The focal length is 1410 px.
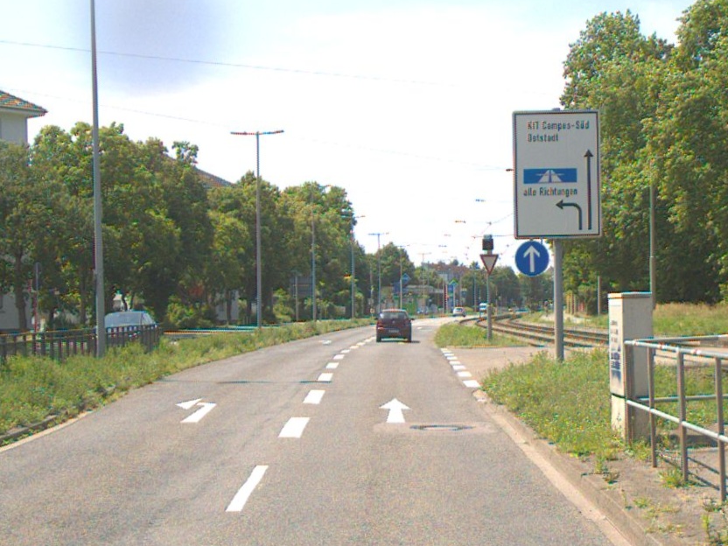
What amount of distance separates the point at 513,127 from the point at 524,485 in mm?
12474

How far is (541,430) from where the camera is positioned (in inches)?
621

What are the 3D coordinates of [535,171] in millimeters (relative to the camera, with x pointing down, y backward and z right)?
(-1681, -24432, 2969)

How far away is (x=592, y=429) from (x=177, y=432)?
18.4 ft

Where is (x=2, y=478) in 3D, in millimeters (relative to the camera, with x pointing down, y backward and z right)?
(1777, -12898, -3282)

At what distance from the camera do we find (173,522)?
33.6ft

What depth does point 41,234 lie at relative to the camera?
7579 cm

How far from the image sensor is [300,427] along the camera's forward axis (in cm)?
1786

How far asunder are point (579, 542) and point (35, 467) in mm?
6320

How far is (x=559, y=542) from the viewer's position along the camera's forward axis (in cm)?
930

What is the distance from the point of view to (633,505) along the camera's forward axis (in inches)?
391

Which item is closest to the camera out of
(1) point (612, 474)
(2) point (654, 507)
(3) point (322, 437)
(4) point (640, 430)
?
(2) point (654, 507)

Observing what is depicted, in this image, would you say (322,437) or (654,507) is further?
(322,437)

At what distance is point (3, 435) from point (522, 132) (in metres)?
11.7

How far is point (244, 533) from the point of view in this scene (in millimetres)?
9604

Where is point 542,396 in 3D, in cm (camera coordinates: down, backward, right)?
(155, -1851, 235)

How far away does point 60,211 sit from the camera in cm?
7925

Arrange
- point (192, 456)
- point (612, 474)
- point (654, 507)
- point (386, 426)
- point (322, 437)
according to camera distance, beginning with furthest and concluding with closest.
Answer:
1. point (386, 426)
2. point (322, 437)
3. point (192, 456)
4. point (612, 474)
5. point (654, 507)

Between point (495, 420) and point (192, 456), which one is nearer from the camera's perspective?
point (192, 456)

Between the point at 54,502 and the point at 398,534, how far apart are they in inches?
121

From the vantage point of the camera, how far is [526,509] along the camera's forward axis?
35.3 feet

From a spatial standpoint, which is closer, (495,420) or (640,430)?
(640,430)

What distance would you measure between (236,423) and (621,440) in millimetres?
6695
